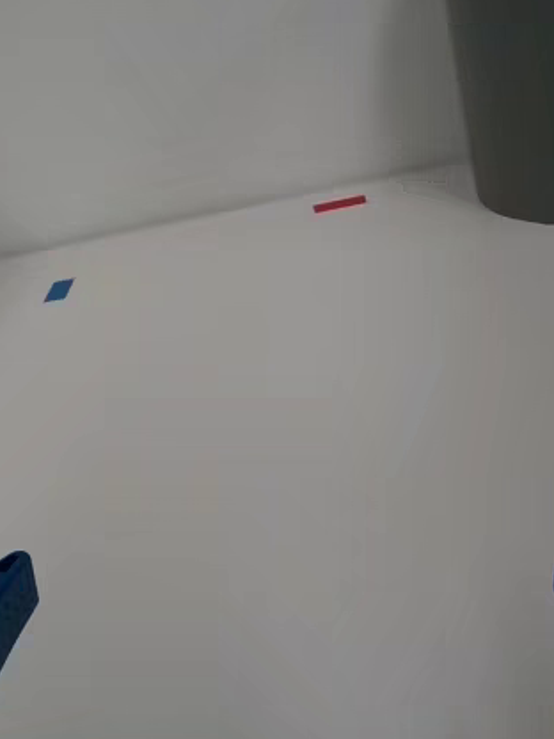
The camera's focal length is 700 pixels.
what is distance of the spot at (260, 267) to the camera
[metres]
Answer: 0.532 m
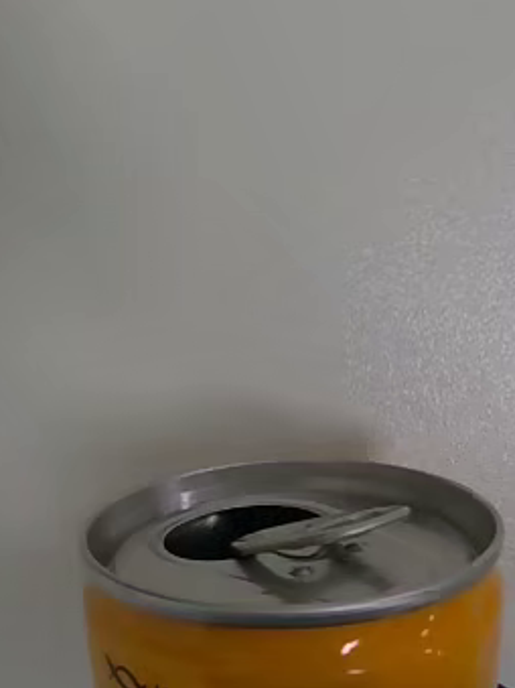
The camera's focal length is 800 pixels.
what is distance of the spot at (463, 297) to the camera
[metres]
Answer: 0.129 m
